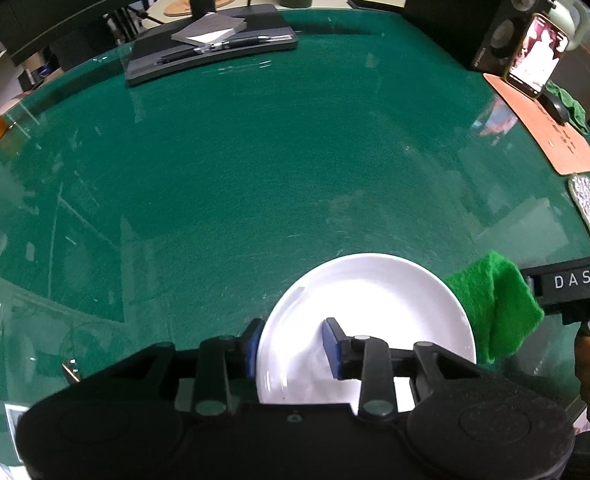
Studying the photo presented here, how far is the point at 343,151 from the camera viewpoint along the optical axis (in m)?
0.241

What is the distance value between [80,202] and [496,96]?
547 mm

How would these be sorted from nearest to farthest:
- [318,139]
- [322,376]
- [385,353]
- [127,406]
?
[127,406] < [385,353] < [322,376] < [318,139]

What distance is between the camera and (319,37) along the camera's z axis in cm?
33.5

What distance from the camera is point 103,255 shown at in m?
0.193

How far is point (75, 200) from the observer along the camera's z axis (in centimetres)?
21.4

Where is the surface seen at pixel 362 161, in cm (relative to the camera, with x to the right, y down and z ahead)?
(5.9, -6.8, 23.7)

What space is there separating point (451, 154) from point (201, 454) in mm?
304

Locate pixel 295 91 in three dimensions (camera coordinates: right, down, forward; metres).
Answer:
(0.000, -0.159, 0.275)

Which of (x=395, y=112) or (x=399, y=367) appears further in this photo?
(x=395, y=112)

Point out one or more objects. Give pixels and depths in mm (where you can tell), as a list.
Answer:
- lit phone (537,56)
- dark tray (169,68): 284 mm
- white shallow bowl (372,298): 154 mm
- bright green cloth (495,306)
- orange mat (549,129)
- speaker (499,40)

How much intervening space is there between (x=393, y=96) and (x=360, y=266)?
0.235 m

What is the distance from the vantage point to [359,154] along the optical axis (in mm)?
241

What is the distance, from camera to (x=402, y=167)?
0.780ft

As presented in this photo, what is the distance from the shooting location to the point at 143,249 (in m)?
0.196

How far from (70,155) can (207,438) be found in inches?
13.18

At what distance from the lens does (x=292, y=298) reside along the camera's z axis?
5.45 inches

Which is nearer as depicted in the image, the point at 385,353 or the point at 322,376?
the point at 385,353
